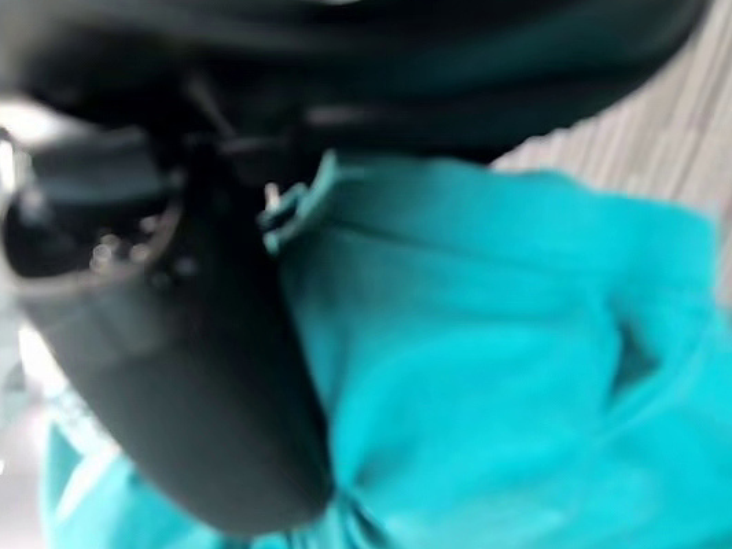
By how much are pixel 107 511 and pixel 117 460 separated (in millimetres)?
13

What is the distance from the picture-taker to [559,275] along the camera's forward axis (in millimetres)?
79

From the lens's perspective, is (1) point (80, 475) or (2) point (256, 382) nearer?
(2) point (256, 382)

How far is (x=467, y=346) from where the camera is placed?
0.075 metres

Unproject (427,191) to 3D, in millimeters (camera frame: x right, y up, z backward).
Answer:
(11, 15, -73)

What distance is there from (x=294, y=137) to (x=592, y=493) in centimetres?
9.3

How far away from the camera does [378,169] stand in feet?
0.238

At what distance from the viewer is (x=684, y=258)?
0.083 m

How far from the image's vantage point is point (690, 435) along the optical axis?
0.089m

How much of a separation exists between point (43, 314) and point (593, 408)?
94 mm

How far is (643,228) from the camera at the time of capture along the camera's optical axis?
82 mm

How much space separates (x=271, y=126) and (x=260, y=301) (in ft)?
0.088

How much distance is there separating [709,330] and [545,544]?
5.8cm

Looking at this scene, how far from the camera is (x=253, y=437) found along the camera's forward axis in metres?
0.069

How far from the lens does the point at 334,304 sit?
2.92 inches

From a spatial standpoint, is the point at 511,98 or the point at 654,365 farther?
the point at 654,365

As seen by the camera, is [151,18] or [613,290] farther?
[613,290]

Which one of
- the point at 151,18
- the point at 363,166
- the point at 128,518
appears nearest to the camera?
the point at 151,18

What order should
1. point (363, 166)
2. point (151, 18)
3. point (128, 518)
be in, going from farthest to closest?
point (128, 518)
point (363, 166)
point (151, 18)

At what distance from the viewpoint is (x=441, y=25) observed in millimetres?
51

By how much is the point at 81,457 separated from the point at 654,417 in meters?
0.153

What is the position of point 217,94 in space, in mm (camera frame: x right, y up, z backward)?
(-20, 25, -57)

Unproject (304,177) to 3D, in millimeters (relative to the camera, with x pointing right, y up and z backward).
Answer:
(-11, 18, -76)
